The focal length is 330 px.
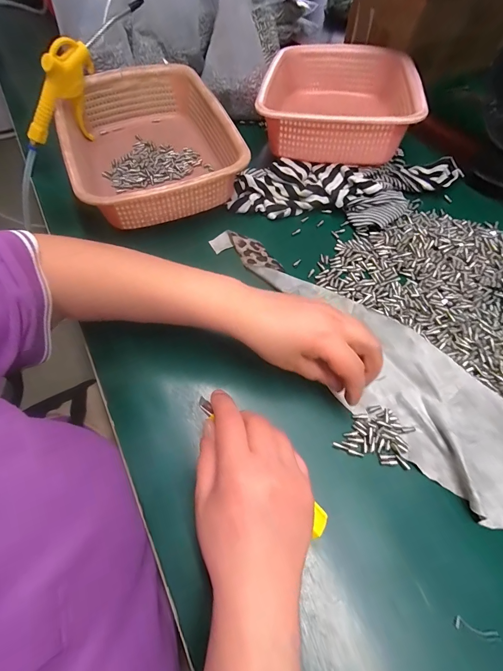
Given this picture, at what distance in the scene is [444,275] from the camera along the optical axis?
0.39 meters

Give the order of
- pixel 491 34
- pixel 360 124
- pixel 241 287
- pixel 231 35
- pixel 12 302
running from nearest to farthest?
pixel 12 302, pixel 241 287, pixel 360 124, pixel 231 35, pixel 491 34

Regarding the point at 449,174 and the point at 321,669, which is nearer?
the point at 321,669

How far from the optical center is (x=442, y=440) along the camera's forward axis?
30.7cm

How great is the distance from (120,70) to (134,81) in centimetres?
2.3

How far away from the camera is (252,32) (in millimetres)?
457

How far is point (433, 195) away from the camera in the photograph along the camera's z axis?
1.548 feet

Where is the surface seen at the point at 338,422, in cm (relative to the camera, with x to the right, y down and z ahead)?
(8.0, 7.9, 31.5)

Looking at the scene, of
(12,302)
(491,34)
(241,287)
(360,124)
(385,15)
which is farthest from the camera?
(491,34)

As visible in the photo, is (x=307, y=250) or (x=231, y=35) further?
(x=231, y=35)

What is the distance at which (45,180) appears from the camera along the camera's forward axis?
0.49m

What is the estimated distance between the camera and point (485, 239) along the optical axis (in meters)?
0.42

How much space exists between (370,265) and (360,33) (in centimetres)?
53.1

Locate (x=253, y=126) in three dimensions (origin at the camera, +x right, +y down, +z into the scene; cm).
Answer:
(0.3, -37.7, 56.3)

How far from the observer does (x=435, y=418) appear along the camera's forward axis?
1.017 ft

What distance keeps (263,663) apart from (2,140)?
2.90m

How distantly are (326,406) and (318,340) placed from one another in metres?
0.09

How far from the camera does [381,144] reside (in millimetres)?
418

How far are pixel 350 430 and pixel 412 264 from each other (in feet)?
0.75

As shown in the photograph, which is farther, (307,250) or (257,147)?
(257,147)

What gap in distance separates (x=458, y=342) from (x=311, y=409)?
0.573ft

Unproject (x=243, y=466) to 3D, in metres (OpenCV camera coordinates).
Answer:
(-0.006, 0.082, 0.217)

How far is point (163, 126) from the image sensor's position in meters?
0.54
